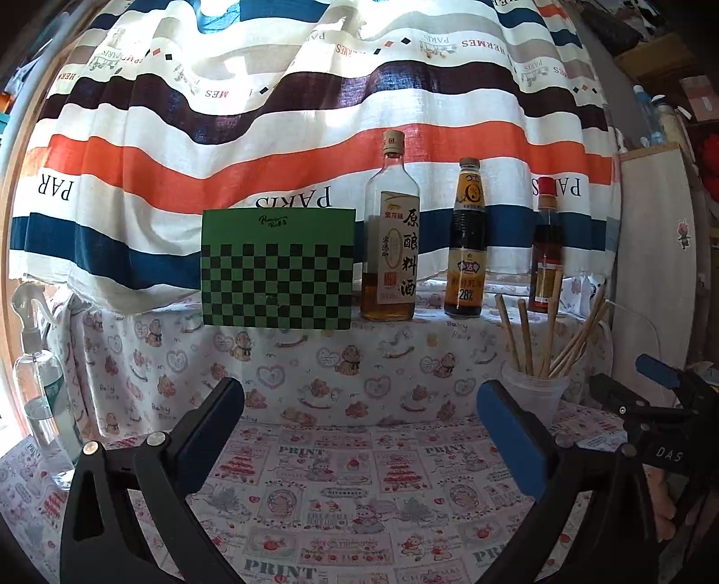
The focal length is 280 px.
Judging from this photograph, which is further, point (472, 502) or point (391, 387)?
point (391, 387)

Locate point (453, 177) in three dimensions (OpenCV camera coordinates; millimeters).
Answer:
(155, -200, 399)

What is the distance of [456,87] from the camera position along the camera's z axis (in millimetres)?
349

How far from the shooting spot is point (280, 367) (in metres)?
0.321

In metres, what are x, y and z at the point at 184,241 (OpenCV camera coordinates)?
(-0.249, -0.084, 0.334)

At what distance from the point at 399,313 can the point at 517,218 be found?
0.238m

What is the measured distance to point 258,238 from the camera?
27.8cm

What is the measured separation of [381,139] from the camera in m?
0.361

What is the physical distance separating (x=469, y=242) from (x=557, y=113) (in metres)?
0.359

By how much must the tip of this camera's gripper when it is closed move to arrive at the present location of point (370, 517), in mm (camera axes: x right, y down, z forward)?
(12, 160, 60)

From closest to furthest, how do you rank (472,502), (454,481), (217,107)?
1. (472,502)
2. (454,481)
3. (217,107)

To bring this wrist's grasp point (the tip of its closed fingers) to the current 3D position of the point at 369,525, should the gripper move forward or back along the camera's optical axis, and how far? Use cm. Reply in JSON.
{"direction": "forward", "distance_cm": 5.1}

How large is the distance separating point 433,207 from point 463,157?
9.7cm

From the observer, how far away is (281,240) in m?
0.281

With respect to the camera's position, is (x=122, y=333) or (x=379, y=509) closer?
(x=379, y=509)

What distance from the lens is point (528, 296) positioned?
49.6 centimetres

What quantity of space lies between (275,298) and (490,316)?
0.314 metres

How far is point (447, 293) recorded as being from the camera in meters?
0.409

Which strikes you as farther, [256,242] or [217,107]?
[217,107]

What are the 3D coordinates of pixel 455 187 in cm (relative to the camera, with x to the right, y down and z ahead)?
(15.8, -18.4, 40.2)

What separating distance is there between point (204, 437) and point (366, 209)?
12.95 inches

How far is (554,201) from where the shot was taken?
39.1 centimetres

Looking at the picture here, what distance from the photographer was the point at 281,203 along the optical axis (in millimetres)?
402

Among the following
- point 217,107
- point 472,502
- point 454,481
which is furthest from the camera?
point 217,107

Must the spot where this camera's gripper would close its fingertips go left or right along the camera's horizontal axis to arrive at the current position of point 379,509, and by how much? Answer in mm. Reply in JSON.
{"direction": "right", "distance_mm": 20}

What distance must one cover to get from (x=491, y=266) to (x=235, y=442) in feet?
1.444

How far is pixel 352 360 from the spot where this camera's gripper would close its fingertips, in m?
0.206
